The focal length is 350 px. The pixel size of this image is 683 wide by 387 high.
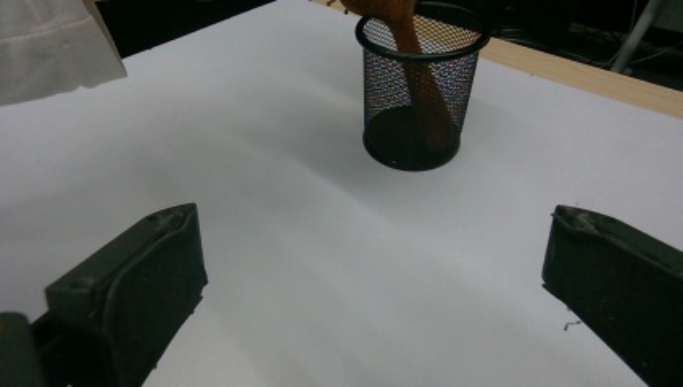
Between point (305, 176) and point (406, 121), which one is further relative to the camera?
point (305, 176)

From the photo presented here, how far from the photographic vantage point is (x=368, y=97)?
26.4 centimetres

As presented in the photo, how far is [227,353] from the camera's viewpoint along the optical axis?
0.635ft

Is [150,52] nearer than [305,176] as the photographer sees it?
No

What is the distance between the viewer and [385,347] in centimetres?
19.1

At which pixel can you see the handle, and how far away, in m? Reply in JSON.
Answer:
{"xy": [422, 89], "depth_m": 0.230}

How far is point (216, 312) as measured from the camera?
210 mm

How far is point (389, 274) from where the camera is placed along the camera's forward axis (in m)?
0.220

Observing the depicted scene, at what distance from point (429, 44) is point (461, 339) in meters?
0.211

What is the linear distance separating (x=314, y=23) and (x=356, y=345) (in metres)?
0.432

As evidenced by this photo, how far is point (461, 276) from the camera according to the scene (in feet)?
0.708

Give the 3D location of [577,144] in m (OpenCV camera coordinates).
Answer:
(0.197, -0.040, 0.289)

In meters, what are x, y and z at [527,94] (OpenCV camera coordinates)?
(0.183, -0.096, 0.341)

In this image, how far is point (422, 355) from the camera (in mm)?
186

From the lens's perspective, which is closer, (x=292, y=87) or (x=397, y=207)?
(x=397, y=207)

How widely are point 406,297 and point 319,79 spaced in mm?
262

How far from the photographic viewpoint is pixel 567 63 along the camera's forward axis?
1.337 feet
